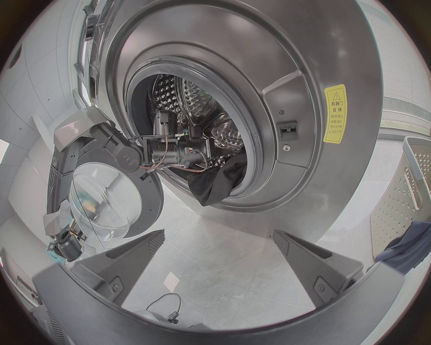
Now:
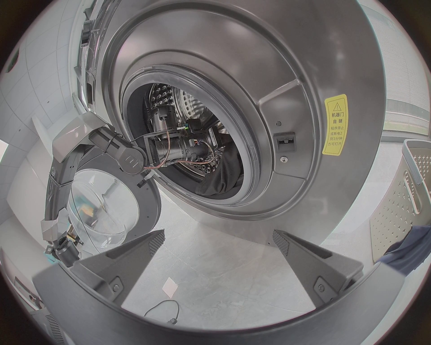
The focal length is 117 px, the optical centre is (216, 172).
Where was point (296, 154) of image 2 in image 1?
[299, 142]
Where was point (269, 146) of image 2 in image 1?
[272, 135]
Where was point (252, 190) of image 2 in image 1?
[255, 180]
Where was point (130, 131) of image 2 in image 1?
[133, 123]
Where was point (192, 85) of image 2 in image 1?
[198, 75]
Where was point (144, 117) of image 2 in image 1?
[147, 109]
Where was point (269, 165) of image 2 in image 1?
[272, 154]
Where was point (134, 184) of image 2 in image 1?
[137, 177]
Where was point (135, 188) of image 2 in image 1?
[138, 181]
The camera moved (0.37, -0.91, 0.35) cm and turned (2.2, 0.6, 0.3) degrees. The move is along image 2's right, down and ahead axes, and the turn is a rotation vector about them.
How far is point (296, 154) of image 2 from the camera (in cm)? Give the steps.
Same point in image 1: (299, 142)
Lens distortion: too large to triangulate
Estimated depth ≈ 10.3 cm
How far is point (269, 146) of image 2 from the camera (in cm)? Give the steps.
Same point in image 1: (272, 135)
Lens distortion: too large to triangulate
Estimated depth ≈ 11.6 cm
